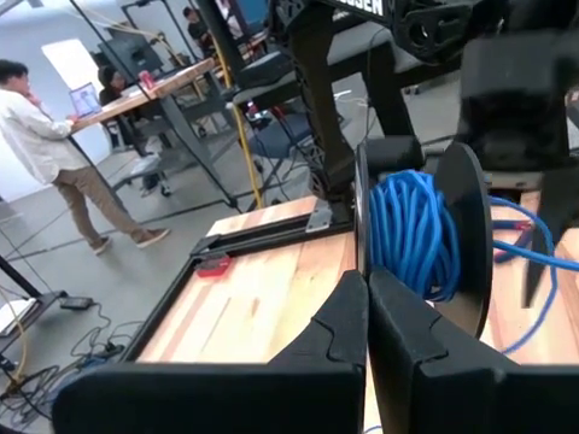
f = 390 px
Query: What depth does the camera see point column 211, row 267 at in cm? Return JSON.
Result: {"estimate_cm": 84.2}
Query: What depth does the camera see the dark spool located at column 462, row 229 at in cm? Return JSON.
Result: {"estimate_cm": 12.1}
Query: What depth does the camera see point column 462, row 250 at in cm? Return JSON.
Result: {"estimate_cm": 12.1}
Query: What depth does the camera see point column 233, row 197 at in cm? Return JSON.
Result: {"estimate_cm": 292.9}
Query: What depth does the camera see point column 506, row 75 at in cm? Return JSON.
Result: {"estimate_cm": 19.6}
